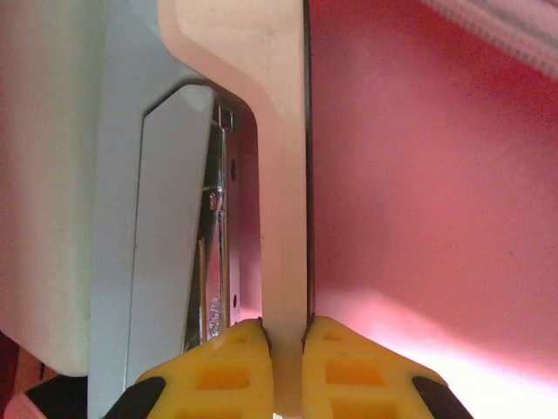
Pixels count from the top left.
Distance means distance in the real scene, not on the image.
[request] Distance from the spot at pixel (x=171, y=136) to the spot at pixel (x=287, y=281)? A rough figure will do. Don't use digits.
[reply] Five centimetres
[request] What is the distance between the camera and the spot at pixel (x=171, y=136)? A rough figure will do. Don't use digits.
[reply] Nine centimetres
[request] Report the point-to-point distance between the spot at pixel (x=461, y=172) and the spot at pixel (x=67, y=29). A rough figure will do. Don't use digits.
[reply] Thirteen centimetres
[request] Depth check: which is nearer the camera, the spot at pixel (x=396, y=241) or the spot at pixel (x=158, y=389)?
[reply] The spot at pixel (x=158, y=389)
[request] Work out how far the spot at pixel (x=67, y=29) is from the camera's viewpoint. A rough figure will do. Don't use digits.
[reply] Ten centimetres
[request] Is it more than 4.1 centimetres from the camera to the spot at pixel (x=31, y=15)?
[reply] Yes
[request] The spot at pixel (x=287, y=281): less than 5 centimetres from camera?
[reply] No
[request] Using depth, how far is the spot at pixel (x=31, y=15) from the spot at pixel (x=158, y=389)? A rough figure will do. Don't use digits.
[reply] Eleven centimetres
